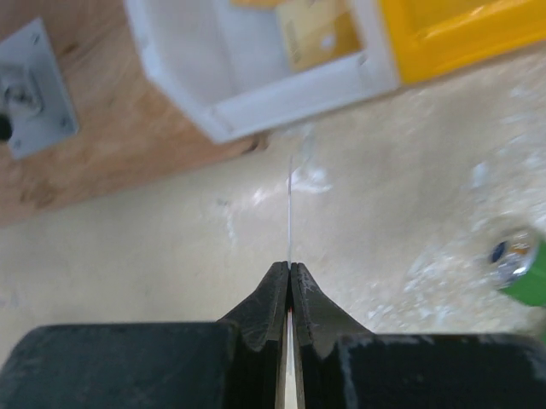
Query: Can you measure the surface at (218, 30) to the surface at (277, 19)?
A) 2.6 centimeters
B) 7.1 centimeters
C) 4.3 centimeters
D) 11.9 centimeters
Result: C
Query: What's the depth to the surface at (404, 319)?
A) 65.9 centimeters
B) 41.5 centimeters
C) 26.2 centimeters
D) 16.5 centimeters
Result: C
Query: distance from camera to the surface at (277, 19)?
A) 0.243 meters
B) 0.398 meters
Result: A
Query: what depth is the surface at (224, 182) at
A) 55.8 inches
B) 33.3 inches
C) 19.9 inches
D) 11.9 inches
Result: D
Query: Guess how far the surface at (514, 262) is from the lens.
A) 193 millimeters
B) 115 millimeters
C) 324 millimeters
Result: A
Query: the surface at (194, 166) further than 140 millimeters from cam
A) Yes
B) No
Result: A
